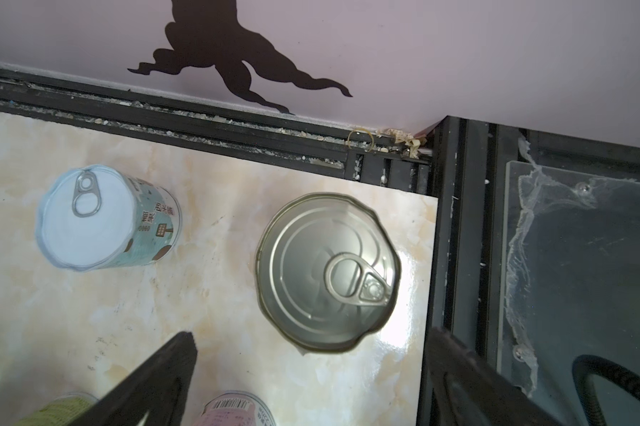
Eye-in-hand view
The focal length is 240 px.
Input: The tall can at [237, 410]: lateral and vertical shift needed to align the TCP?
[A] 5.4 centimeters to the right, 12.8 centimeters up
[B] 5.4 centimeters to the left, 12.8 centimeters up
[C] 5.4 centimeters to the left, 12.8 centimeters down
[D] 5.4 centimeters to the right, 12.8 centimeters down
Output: C
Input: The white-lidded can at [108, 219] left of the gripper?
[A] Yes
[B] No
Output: A
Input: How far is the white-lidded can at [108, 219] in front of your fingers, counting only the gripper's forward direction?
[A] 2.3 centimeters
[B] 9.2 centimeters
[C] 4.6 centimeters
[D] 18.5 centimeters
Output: B
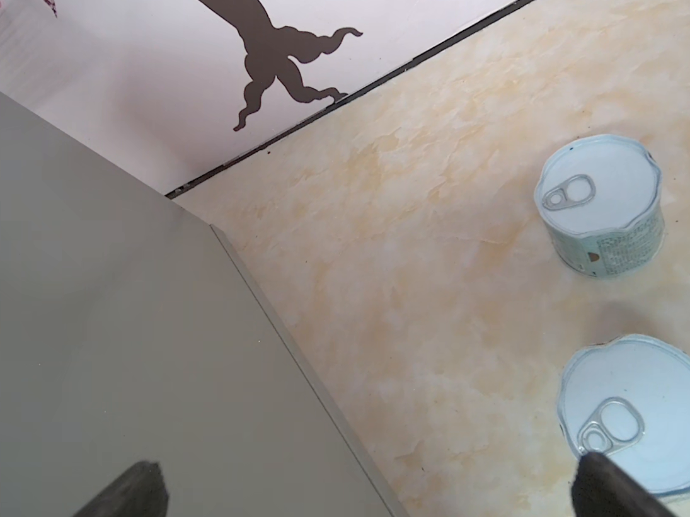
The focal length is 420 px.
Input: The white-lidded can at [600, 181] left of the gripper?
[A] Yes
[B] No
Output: B
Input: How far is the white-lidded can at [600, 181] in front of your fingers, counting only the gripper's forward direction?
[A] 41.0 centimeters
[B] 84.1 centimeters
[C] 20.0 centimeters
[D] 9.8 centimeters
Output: C
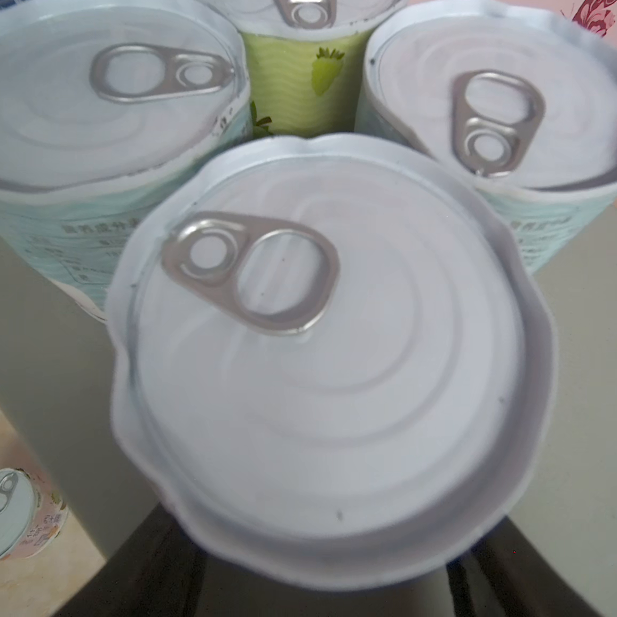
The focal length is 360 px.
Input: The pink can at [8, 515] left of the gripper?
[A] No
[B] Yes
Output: B
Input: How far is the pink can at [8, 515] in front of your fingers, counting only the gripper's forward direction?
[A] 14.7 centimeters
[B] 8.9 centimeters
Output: A
